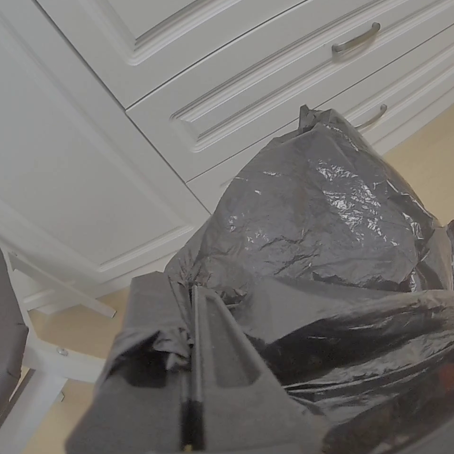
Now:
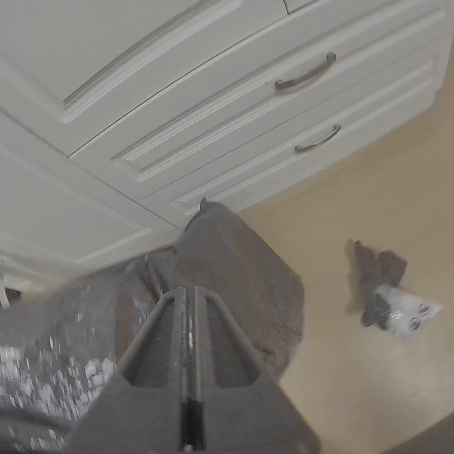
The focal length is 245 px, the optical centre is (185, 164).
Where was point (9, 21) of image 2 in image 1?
out of view
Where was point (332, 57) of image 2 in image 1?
[377, 26]
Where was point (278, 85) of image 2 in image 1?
[334, 49]
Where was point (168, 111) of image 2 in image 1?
[235, 64]
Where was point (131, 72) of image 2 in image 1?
[207, 16]
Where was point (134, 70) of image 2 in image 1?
[209, 14]
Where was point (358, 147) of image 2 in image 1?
[400, 139]
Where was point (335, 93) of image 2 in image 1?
[381, 68]
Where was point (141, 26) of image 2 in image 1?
out of view
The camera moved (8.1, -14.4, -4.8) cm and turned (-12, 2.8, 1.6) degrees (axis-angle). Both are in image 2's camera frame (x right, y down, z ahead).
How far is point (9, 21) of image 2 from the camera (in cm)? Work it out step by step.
In image 1: out of view, so can't triangulate
Depth ≈ 22.0 cm
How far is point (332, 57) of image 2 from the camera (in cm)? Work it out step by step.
In image 1: (377, 26)
Lens distortion: too large to triangulate
Depth ≈ 32.8 cm
